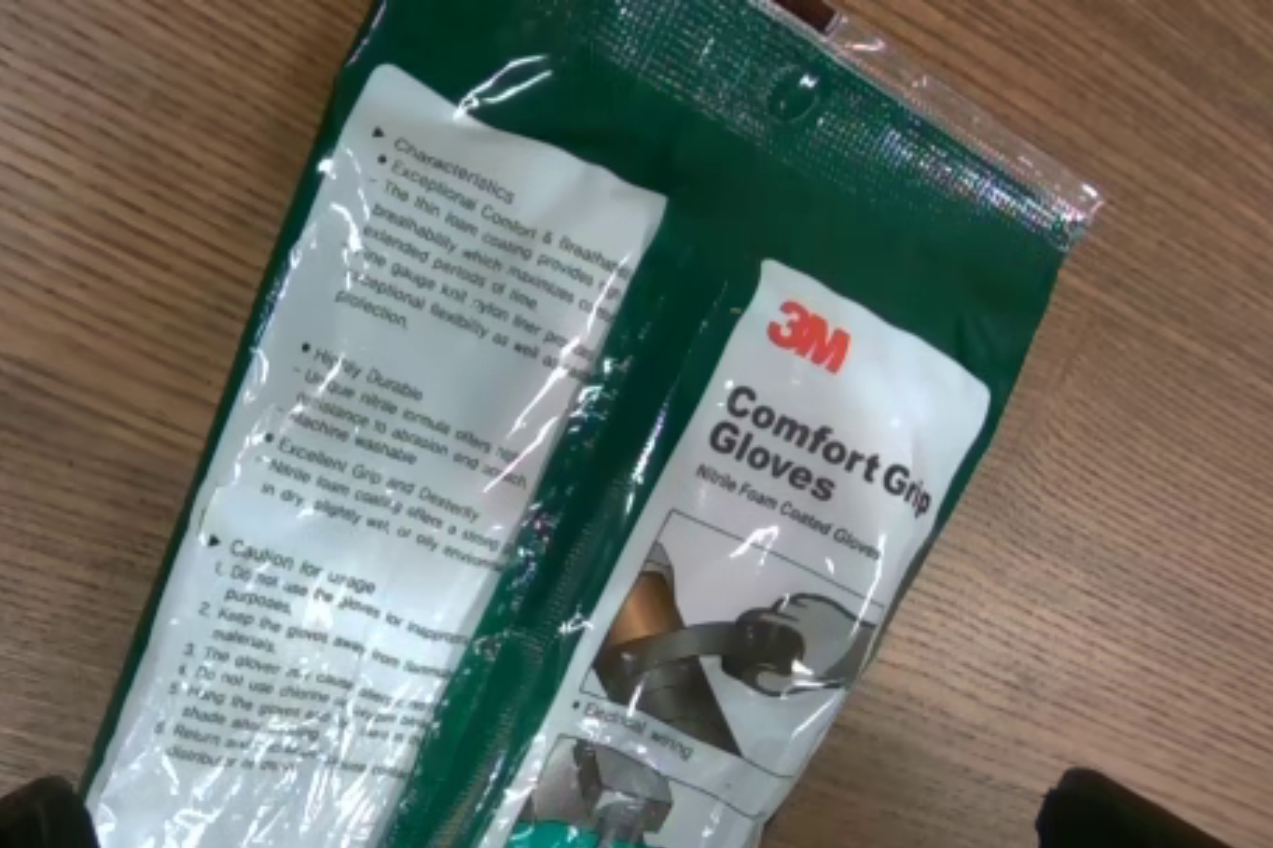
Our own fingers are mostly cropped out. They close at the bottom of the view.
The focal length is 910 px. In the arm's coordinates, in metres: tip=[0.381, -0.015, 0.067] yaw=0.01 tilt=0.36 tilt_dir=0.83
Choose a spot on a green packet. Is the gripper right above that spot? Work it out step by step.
Green packet: at (672, 247)
Where the gripper would land: (466, 627)
Error right in the image ≈ 0.035 m
Error up in the image ≈ 0.065 m
Image right, in the arm's axes = (cos(yaw), sin(yaw)) = (cos(0.01), sin(0.01)) = (1.000, 0.010)
Image up, in the arm's axes = (-sin(yaw), cos(yaw)) = (-0.010, 1.000)
Move = error right × image right + error up × image up = 0.035 × (1.000, 0.010) + 0.065 × (-0.010, 1.000) = (0.034, 0.065) m
Goal = tip + move = (0.381, -0.015) + (0.034, 0.065) = (0.415, 0.050) m
Distance to move = √(0.034² + 0.065²) = 0.073 m
Lined up (within 0.02 m)? 0.073 ≥ 0.02, so no
